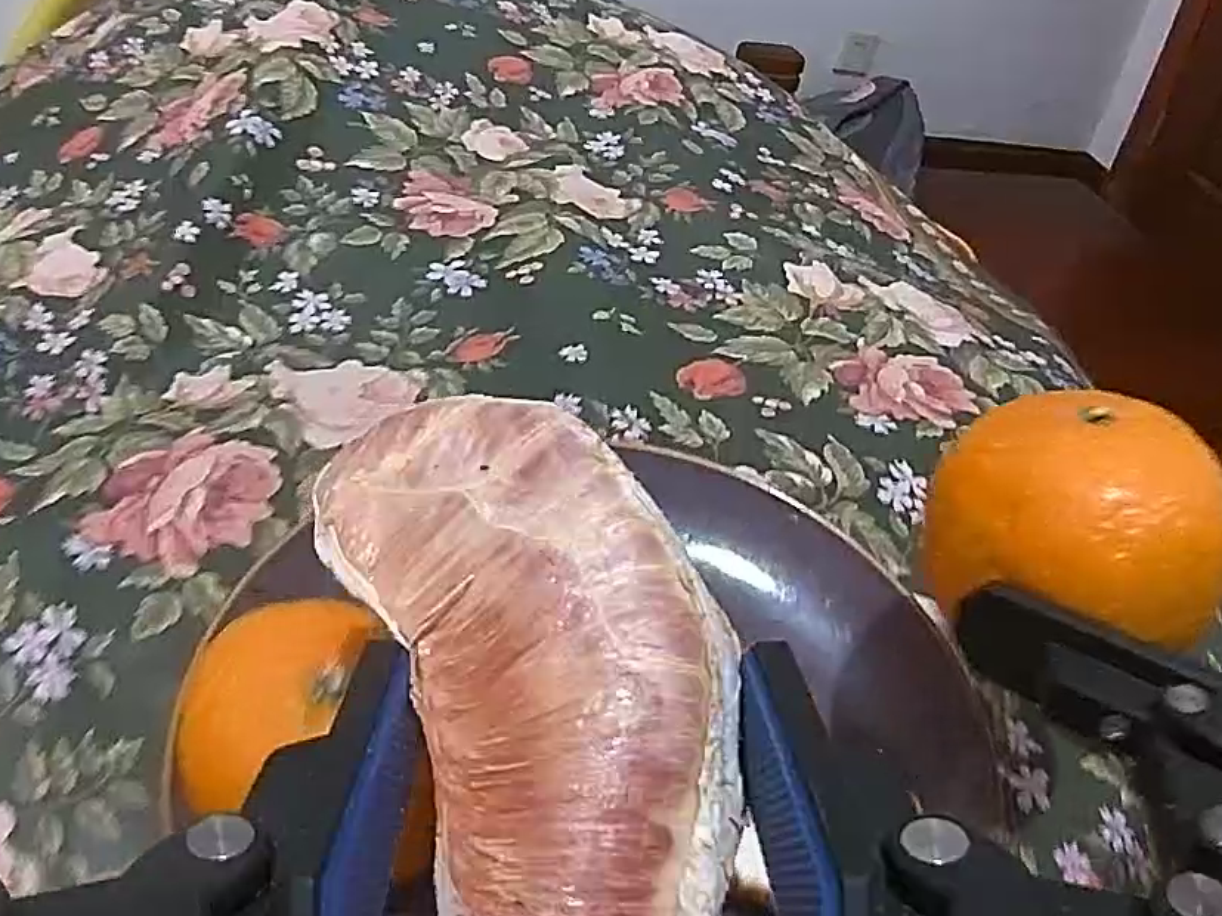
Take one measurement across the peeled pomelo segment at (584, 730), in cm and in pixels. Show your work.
True size ≈ 3.9 cm
Edges: (434, 771), (736, 689)
Size in the image = sqrt((736 - 434)^2 + (771 - 689)^2) = 313 px
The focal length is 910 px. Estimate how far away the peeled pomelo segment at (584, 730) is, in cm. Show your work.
Depth = focal length * true size / size in the image = 910 * 3.9 / 313 = 11.3 cm
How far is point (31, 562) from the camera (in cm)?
21.6
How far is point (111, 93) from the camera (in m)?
0.444
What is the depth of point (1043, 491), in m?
0.145
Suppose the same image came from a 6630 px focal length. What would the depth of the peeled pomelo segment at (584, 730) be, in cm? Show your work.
Depth = focal length * true size / size in the image = 6630 * 3.9 / 313 = 82.6 cm
